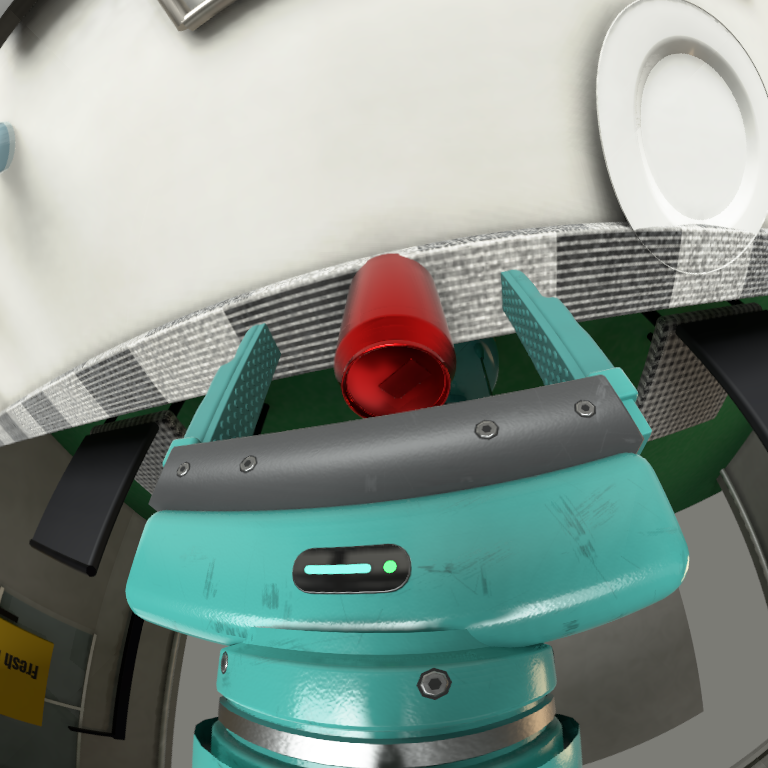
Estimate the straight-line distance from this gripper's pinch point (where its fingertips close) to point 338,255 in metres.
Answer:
0.114

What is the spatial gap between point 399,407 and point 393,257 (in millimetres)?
107

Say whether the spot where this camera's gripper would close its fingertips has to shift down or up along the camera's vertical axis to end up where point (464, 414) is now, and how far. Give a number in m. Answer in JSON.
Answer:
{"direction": "down", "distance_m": 0.039}

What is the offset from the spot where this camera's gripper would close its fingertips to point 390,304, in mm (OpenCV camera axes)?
(4, -7, 14)

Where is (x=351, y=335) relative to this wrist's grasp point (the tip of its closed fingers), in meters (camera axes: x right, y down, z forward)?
(-0.015, 0.009, 0.010)

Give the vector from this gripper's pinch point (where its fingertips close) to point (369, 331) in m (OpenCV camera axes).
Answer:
(-0.006, 0.008, 0.005)

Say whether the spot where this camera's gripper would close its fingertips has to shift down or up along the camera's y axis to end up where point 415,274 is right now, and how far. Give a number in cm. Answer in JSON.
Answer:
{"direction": "up", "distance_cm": 3.6}

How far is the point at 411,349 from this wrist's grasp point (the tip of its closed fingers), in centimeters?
2.1

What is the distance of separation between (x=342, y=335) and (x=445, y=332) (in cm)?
5.3

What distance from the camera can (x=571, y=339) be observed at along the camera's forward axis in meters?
0.090

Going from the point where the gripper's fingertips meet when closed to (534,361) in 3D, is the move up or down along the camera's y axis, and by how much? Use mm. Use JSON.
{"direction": "down", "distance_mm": 24}

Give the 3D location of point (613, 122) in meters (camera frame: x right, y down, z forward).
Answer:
(0.159, -0.181, 0.138)

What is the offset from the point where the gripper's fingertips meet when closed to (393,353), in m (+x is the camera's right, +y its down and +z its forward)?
(0.005, 0.018, 0.004)

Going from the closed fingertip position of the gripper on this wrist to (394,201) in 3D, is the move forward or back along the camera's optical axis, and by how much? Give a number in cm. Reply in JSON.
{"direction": "forward", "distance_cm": 5.9}

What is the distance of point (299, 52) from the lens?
0.435 ft

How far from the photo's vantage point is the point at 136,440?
0.700 meters

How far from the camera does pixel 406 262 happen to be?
21.1 centimetres

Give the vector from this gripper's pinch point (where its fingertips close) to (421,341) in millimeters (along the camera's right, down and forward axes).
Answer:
(18, 13, 2)

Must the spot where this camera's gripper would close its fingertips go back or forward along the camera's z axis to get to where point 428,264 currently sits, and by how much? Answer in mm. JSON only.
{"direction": "forward", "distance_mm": 74}

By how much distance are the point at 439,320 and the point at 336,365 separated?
0.058 metres
